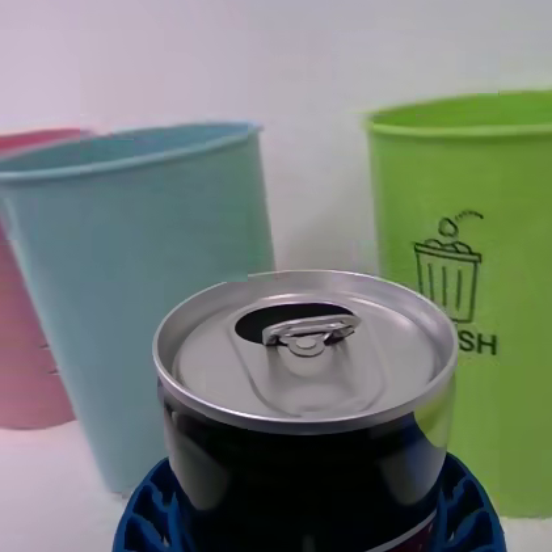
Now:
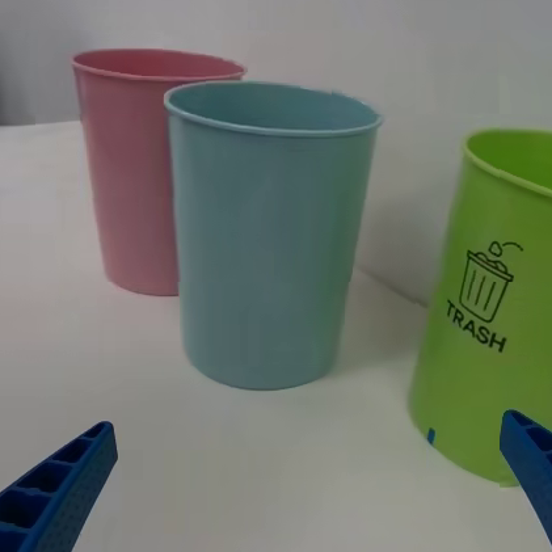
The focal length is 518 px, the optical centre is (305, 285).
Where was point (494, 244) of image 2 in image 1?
[445, 222]
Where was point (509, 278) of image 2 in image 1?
[476, 258]
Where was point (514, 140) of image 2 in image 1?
[415, 111]
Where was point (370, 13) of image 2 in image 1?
[213, 37]
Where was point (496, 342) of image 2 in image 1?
[485, 345]
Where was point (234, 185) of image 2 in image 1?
[90, 250]
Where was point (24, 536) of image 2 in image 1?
on the gripper
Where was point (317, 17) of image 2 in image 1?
[159, 60]
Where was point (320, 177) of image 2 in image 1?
[201, 208]
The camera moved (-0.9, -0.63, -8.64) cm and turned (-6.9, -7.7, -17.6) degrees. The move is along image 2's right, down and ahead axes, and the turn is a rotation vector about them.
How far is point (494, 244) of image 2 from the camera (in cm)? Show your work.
Same point in image 1: (445, 222)
Lens distortion: small
With the camera's turn undone = (445, 222) rotated by (6.9, 7.7, 17.6) degrees = (549, 214)
Disparity in x = 549 − 494 = 55 px
Pixels from centre = 549 − 305 = 244 px
Depth = (focal length × move right − pixels from centre × move ahead) ÷ disparity = (518 × (-0.9) − 244 × (-8.64)) ÷ 55 = (-466.2 − (-2108.16)) ÷ 55 = 1641.96 ÷ 55 = 29.9 cm
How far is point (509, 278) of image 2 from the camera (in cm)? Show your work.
Same point in image 1: (476, 258)
Lens distortion: small
With the camera's turn undone = (476, 258) rotated by (6.9, 7.7, 17.6) degrees = (568, 260)
Disparity in x = 568 − 509 = 59 px
Pixels from centre = 568 − 305 = 263 px
Depth = (focal length × move right − pixels from centre × move ahead) ÷ disparity = (518 × (-0.9) − 263 × (-8.64)) ÷ 59 = (-466.2 − (-2272.32)) ÷ 59 = 1806.12 ÷ 59 = 30.6 cm
